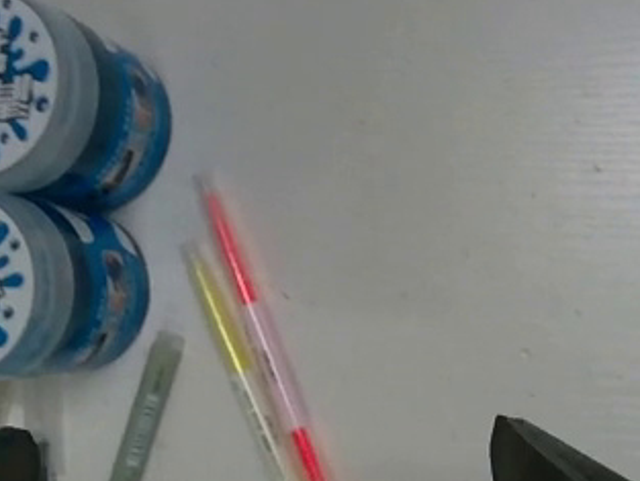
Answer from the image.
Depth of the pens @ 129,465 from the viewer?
11.9 inches
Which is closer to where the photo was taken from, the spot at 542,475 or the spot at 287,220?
the spot at 542,475
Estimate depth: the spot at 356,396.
11.2 inches
